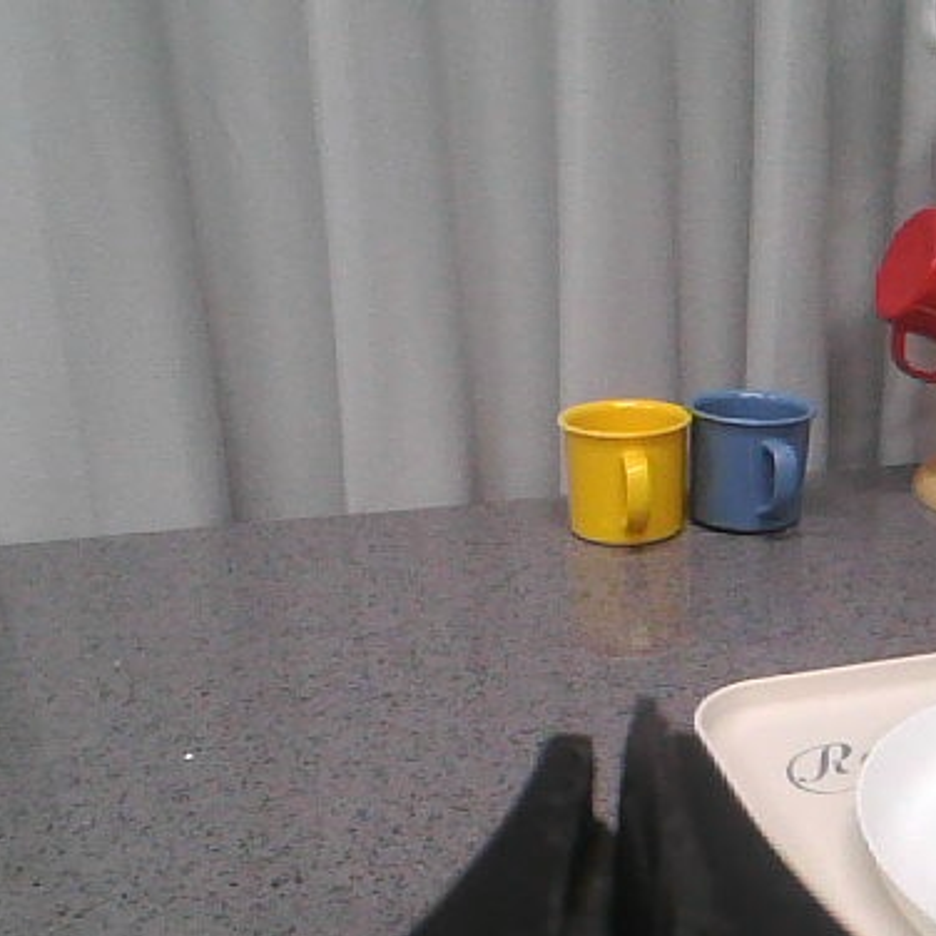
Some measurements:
For the blue mug at [753, 434], the width is 6.7 cm.
Width-wise, the yellow mug at [623, 441] comes in at 6.7 cm.
